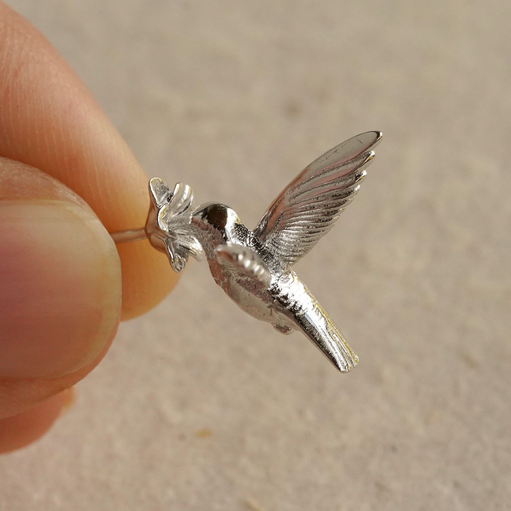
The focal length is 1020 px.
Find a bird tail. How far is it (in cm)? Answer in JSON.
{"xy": [327, 337], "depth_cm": 7.7}
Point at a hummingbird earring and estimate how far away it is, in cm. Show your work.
Position in the image: (267, 243)
Edge pixels: (115, 242), (330, 227)
Apparent size = sqrt((330 - 115)**2 + (242 - 227)**2) = 216 px
Real size ~ 1.6 cm
Depth = focal length * real size / apparent size = 1020 * 1.6 / 216 = 7.6 cm
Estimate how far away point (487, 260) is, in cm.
11.2
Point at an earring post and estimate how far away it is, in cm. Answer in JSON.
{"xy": [128, 235], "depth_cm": 8.6}
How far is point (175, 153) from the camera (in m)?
0.12
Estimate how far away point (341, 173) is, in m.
0.08
